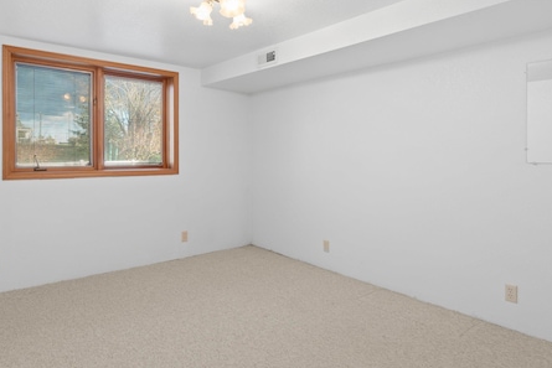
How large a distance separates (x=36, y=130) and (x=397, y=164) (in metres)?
3.34

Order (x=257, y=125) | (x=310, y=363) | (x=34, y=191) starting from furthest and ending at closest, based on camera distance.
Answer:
(x=257, y=125)
(x=34, y=191)
(x=310, y=363)

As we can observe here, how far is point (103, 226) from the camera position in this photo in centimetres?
376

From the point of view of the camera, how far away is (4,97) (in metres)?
3.13

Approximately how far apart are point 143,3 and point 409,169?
95.9 inches

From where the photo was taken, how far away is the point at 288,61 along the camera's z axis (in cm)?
324

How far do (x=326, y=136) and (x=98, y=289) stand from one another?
2584mm

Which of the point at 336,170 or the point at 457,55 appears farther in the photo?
the point at 336,170

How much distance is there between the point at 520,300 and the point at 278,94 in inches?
121

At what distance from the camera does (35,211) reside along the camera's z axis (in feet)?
11.0

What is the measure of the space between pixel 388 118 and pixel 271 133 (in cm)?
163

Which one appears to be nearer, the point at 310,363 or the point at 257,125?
the point at 310,363

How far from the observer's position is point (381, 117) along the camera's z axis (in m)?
3.38

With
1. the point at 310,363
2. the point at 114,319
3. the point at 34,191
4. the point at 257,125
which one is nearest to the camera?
the point at 310,363

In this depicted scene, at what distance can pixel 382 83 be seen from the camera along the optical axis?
335 centimetres

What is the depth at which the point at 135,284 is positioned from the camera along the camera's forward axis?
11.4 ft

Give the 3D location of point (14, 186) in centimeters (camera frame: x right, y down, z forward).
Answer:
(-228, 2, 324)

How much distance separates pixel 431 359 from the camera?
2.26 m

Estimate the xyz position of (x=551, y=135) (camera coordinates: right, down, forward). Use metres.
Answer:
(1.77, -0.32, 2.40)

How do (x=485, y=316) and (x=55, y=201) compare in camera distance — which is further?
(x=55, y=201)

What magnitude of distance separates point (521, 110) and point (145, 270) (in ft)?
11.7

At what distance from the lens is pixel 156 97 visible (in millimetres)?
4251

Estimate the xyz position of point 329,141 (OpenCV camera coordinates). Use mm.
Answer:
(555, -446, 3873)
